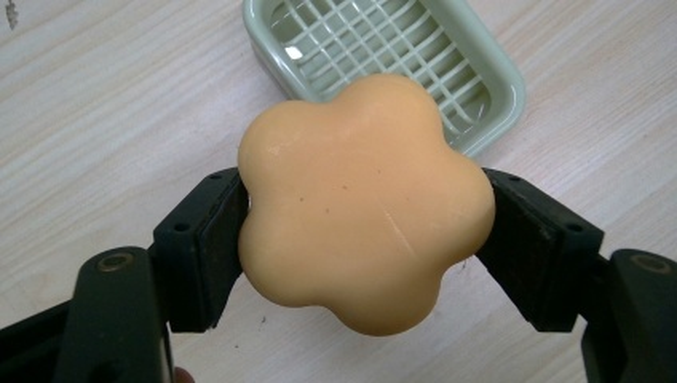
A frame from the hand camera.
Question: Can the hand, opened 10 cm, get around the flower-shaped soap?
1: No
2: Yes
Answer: 2

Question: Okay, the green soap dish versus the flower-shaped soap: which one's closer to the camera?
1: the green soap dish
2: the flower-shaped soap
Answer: 2

